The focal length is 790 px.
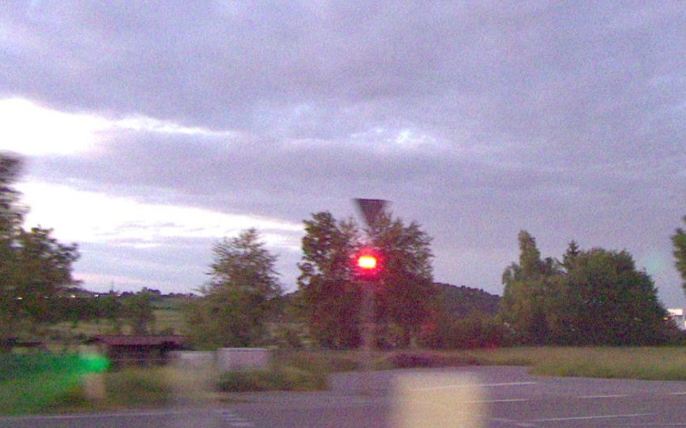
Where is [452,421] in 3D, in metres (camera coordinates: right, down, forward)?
(1.66, 3.04, 11.66)

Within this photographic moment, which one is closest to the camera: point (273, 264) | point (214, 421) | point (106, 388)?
point (214, 421)

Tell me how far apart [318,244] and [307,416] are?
66942mm

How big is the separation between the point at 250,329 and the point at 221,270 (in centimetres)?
2298

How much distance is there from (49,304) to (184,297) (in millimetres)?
13060

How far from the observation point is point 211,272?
7232 cm

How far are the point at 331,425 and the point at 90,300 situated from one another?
5771 centimetres

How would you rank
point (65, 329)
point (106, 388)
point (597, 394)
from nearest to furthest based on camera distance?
1. point (106, 388)
2. point (597, 394)
3. point (65, 329)

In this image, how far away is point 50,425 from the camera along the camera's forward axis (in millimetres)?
11375

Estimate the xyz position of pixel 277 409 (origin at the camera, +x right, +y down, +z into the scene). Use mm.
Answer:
(-1127, 3295, 13709)

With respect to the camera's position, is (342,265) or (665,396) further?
(342,265)

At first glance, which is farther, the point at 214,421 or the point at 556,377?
the point at 556,377

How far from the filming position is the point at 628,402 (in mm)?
15173

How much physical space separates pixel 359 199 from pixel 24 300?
5164cm

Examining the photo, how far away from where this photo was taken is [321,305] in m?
79.1

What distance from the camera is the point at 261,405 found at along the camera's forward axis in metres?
14.7

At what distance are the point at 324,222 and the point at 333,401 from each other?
6508cm

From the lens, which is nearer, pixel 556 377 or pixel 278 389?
pixel 278 389

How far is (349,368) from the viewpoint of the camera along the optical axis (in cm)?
3075

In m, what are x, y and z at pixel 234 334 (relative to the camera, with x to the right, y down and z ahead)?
(-6.23, 6.82, 46.63)

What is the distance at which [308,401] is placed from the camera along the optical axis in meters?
15.5

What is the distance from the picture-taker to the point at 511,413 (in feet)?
42.1

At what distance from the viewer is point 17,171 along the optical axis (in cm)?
1727
